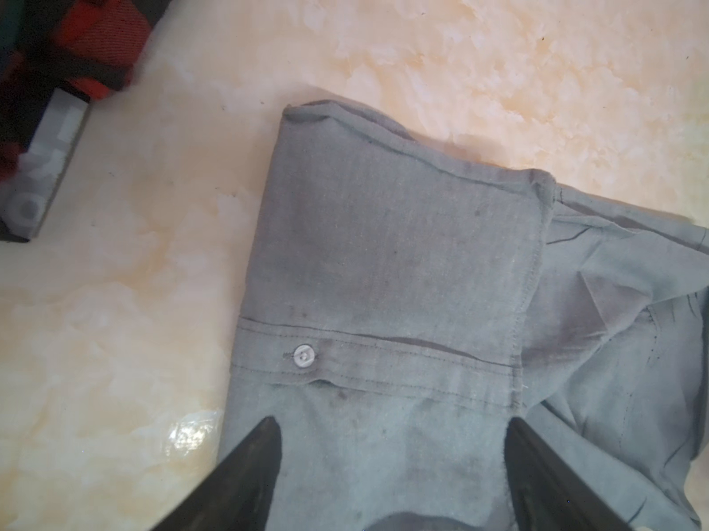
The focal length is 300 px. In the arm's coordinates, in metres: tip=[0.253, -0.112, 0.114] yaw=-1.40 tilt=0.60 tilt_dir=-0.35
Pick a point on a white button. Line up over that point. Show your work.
White button: pixel (305, 355)
Spot straight below the gripper: (343, 369)
Gap right in the image ≈ -0.020 m
Gap up in the image ≈ 0.008 m
Image right, in the arm's axes = (cos(yaw), sin(yaw)) = (cos(-1.40), sin(-1.40)) = (0.170, -0.985)
Image up, in the arm's axes = (-sin(yaw), cos(yaw)) = (0.985, 0.170)
Move = gap right × image right + gap up × image up = -0.020 × (0.170, -0.985) + 0.008 × (0.985, 0.170) = (0.004, 0.021) m
Target = tip + move = (0.253, -0.112) + (0.004, 0.021) = (0.257, -0.091) m
Length of the move = √(0.004² + 0.021²) = 0.021 m
Lined up to begin with (within 0.02 m)? 0.021 ≥ 0.02, so no
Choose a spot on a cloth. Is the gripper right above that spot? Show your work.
Cloth: pixel (479, 295)
Spot straight below the gripper: (343, 369)
Gap right in the image ≈ 0.079 m
Gap up in the image ≈ 0.037 m
Image right, in the arm's axes = (cos(yaw), sin(yaw)) = (cos(-1.40), sin(-1.40)) = (0.170, -0.985)
Image up, in the arm's axes = (-sin(yaw), cos(yaw)) = (0.985, 0.170)
Move = gap right × image right + gap up × image up = 0.079 × (0.170, -0.985) + 0.037 × (0.985, 0.170) = (0.050, -0.072) m
Target = tip + move = (0.253, -0.112) + (0.050, -0.072) = (0.303, -0.184) m
Length of the move = √(0.050² + (-0.072)²) = 0.088 m
Lined up (within 0.02 m)? 0.088 ≥ 0.02, so no
